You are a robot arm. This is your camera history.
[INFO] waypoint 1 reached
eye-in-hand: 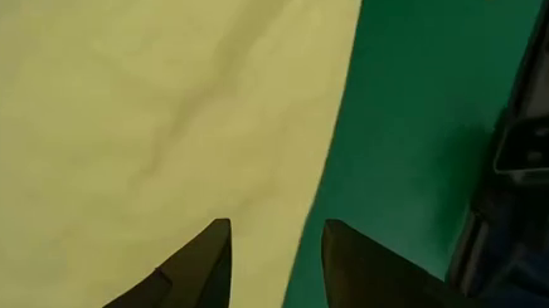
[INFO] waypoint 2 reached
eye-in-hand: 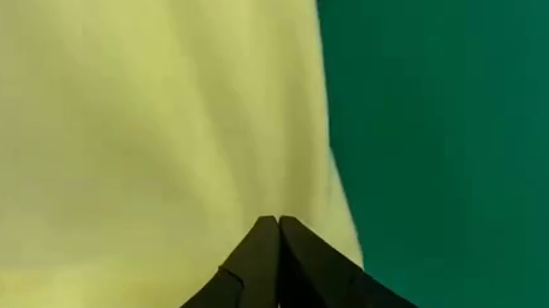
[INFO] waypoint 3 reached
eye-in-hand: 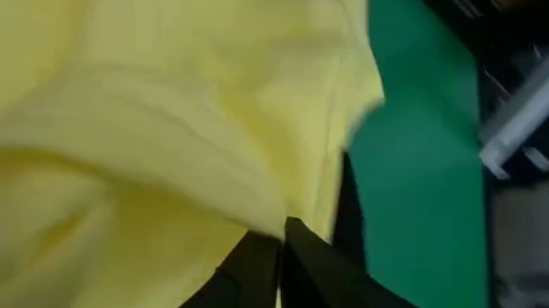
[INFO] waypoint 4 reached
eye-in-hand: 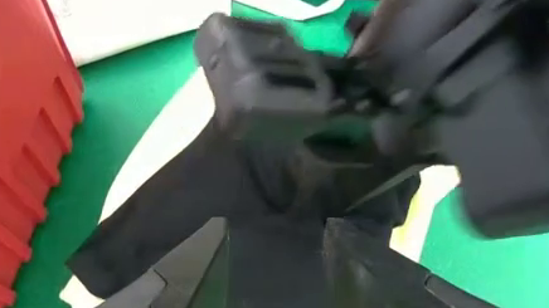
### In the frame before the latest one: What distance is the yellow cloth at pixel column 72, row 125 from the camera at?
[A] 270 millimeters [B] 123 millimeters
B

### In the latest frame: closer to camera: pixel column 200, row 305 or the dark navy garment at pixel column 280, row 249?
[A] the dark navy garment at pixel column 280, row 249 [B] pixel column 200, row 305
B

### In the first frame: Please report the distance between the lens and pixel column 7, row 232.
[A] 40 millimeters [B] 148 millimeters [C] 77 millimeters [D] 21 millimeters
B

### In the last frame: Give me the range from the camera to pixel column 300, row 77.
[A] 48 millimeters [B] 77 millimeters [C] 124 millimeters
C

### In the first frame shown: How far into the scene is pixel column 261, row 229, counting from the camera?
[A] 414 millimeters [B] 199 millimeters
B

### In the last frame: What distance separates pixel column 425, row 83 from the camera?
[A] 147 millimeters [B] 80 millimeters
A

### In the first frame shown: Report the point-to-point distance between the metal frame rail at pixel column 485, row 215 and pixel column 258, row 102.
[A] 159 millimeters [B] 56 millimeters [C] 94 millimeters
A

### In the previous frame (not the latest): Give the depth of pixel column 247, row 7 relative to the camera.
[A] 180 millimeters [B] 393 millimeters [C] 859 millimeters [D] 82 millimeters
A

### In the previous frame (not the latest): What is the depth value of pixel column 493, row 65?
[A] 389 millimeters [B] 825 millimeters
A

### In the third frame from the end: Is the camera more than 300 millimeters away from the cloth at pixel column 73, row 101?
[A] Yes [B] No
B

